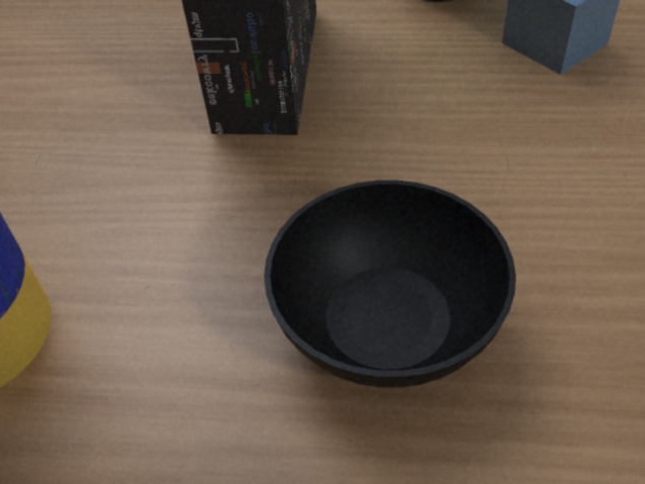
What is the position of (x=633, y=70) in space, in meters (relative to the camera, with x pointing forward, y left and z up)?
(0.517, -0.218, 0.121)

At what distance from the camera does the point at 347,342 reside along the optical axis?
378 mm

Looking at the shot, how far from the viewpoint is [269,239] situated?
43.3 cm

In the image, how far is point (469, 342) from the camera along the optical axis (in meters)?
0.358

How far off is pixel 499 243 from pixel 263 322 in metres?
0.130

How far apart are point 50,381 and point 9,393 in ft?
0.068

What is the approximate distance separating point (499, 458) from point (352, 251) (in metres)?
0.133

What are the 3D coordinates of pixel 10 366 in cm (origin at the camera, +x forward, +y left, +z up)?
(37.5, 15.8, -6.3)

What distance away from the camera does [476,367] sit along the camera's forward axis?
36.9cm

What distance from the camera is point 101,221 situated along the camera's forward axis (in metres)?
0.450

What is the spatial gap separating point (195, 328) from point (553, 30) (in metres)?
0.314

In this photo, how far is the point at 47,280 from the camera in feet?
1.383

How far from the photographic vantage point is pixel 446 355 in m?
0.362

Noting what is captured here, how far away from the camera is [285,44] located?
17.23 inches

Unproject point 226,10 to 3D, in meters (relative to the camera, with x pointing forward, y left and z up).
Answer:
(0.423, 0.055, 0.133)

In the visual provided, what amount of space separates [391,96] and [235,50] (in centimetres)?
12.3

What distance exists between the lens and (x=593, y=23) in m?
0.505

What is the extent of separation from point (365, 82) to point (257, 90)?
3.74 inches
